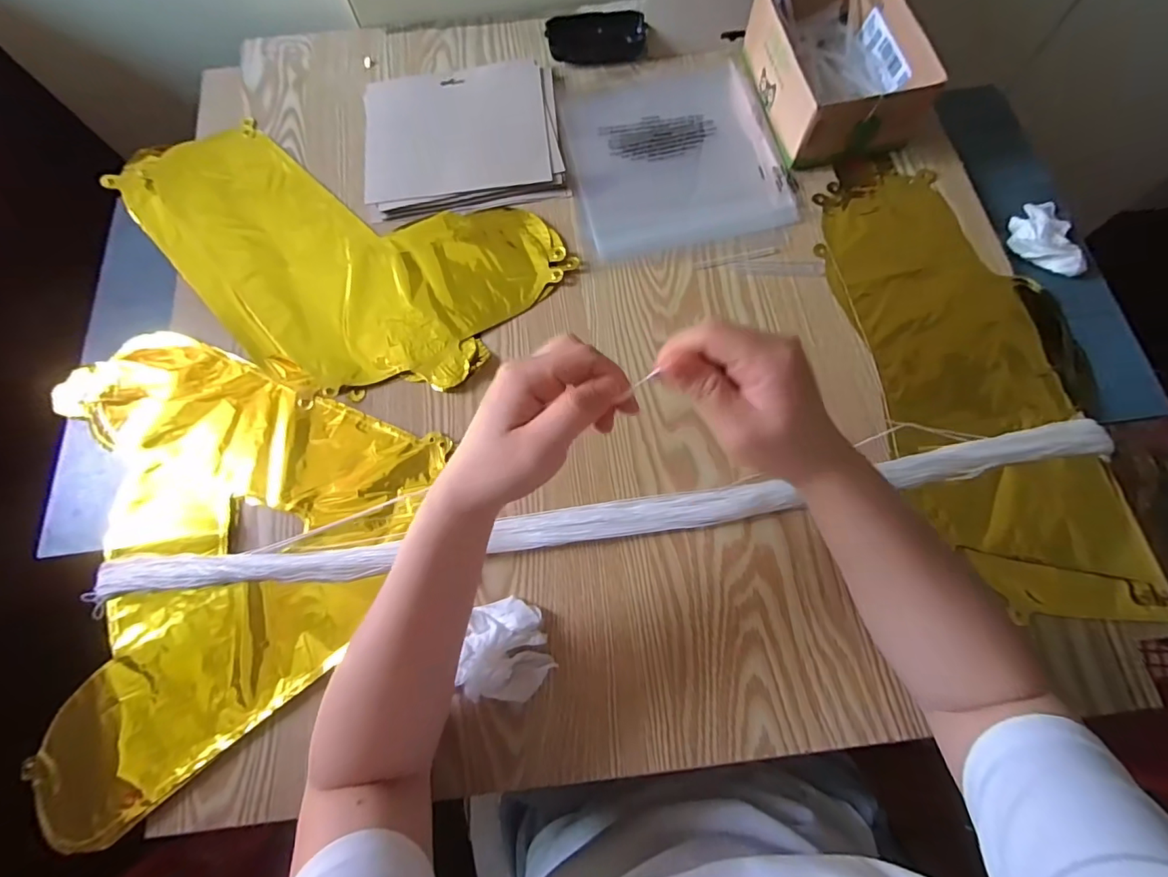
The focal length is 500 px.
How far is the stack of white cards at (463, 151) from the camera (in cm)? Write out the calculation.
Edge pixels: (364, 156), (558, 128)
Physical size ≈ 20.8 cm
Apparent size = √((558 − 364)² + (156 − 128)²) = 196 px
Depth = focal length × physical size ÷ apparent size = 500 × 20.8 ÷ 196 = 53.1 cm
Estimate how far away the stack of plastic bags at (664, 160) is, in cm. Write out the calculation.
Edge pixels: (570, 183), (773, 137)
Physical size ≈ 22.1 cm
Apparent size = √((773 − 570)² + (183 − 137)²) = 208 px
Depth = focal length × physical size ÷ apparent size = 500 × 22.1 ÷ 208 = 53.1 cm
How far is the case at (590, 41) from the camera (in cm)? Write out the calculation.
Edge pixels: (544, 36), (648, 27)
Physical size ≈ 11.8 cm
Apparent size = √((648 − 544)² + (36 − 27)²) = 104 px
Depth = focal length × physical size ÷ apparent size = 500 × 11.8 ÷ 104 = 56.7 cm
